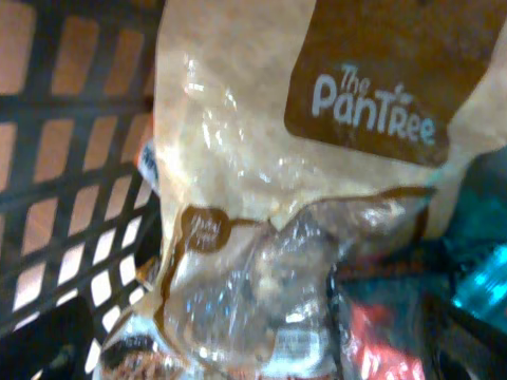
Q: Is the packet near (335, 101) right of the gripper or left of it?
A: right
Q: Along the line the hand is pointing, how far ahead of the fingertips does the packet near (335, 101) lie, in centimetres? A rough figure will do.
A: 5 centimetres
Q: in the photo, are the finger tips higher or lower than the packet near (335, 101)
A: lower
